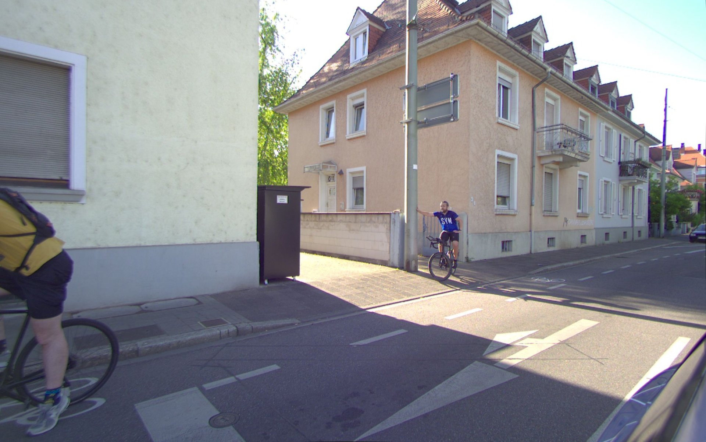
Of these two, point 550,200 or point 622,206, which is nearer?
point 550,200

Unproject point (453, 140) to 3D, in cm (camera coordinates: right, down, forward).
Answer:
(363, -252, 1259)

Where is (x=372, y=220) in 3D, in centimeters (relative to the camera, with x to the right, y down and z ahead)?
(71, 11, 1070)

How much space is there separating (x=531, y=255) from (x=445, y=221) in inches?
245

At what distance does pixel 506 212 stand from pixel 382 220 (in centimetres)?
592

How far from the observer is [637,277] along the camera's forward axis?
9543 millimetres

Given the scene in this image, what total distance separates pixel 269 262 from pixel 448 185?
7.64 metres

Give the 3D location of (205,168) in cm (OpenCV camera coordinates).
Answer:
(-258, -85, 660)

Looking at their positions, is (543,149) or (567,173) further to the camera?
(567,173)

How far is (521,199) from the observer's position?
47.4 feet

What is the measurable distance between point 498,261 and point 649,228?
24288 millimetres

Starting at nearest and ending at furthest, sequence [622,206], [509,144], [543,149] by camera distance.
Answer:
1. [509,144]
2. [543,149]
3. [622,206]

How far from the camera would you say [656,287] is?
27.1 ft

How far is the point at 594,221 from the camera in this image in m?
20.0

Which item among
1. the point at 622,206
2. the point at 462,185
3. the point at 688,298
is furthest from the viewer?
the point at 622,206

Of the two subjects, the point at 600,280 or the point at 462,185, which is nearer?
the point at 600,280

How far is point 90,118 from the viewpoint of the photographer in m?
5.46

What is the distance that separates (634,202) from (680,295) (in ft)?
72.3

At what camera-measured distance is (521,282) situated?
348 inches

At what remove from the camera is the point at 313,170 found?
61.1 feet

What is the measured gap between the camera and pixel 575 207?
59.8 feet

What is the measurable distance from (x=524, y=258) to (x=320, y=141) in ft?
35.1

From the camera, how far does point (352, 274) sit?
28.3 ft
